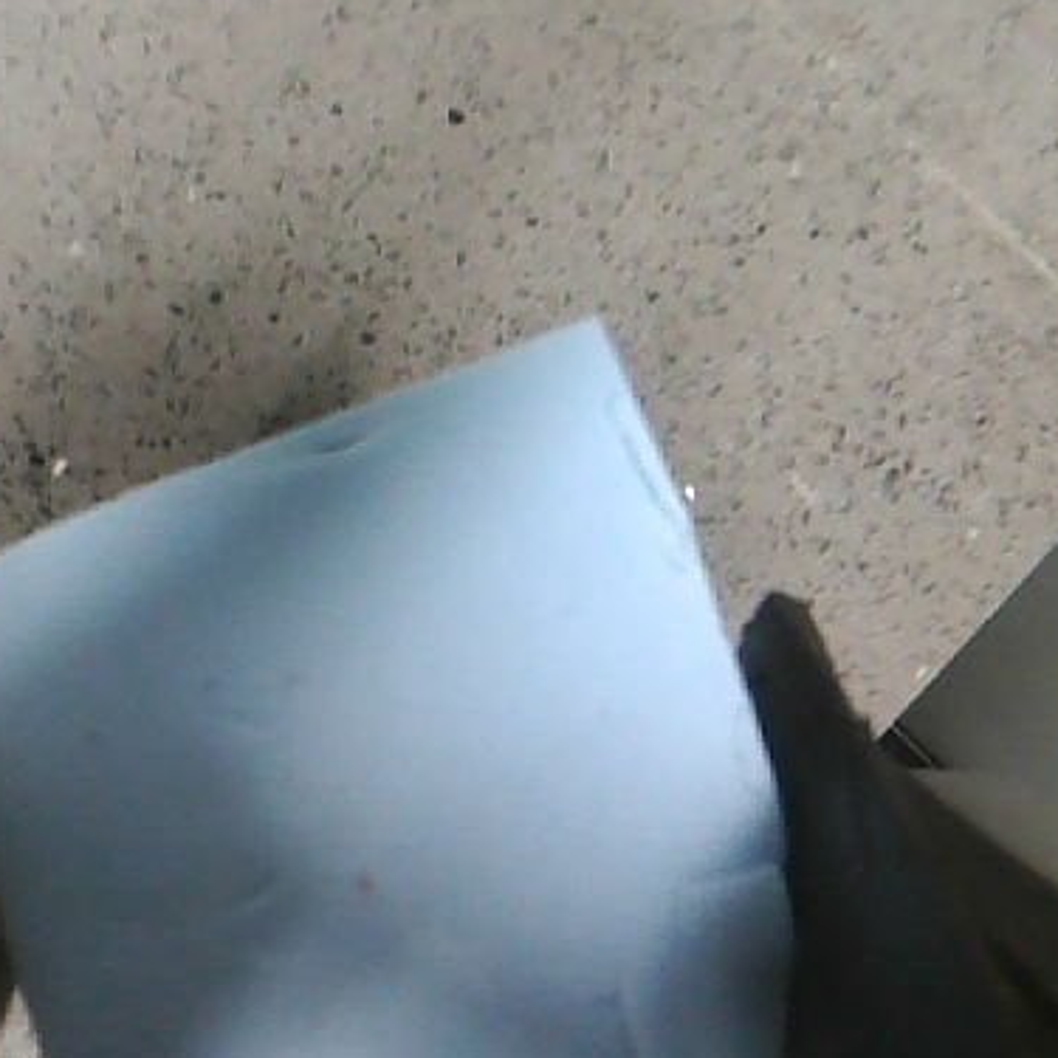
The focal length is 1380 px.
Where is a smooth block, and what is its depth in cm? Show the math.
Location: (365, 760)
Edges: (21, 969), (743, 694)
Apparent size = √((743 - 21)² + (969 - 694)²) = 773 px
Physical size ≈ 5.3 cm
Distance from the camera = focal length × physical size / apparent size = 1380 × 5.3 / 773 = 9.5 cm
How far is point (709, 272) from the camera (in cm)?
26.9
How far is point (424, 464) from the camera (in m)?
0.100
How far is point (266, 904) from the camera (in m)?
0.092
